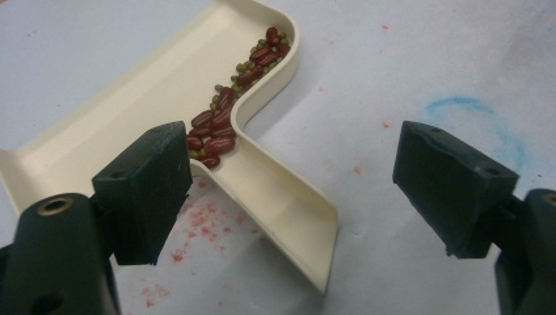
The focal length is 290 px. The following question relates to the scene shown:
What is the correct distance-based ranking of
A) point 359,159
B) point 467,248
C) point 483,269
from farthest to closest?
point 359,159, point 483,269, point 467,248

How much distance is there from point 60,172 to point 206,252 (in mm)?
111

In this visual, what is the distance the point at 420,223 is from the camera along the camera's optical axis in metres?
0.120

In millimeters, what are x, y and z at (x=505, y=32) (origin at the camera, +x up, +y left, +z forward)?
(70, -127, 158)

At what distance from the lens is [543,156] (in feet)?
0.405

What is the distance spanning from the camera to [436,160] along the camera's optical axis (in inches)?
3.24

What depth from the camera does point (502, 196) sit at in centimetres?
6.8

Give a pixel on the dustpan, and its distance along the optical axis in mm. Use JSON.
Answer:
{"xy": [163, 99], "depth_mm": 181}

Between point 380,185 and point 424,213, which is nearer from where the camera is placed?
point 424,213

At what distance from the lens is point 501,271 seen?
6.8 centimetres

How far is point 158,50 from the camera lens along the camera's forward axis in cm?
20.4

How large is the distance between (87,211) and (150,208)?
0.014 m

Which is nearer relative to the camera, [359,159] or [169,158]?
[169,158]

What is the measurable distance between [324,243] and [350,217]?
1.6 cm

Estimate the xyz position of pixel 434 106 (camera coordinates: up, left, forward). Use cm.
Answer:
(2.6, -8.0, 14.4)

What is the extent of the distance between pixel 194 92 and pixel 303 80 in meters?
0.068

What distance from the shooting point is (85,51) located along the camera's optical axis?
22.0 centimetres

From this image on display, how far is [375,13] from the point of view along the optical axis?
0.600 ft
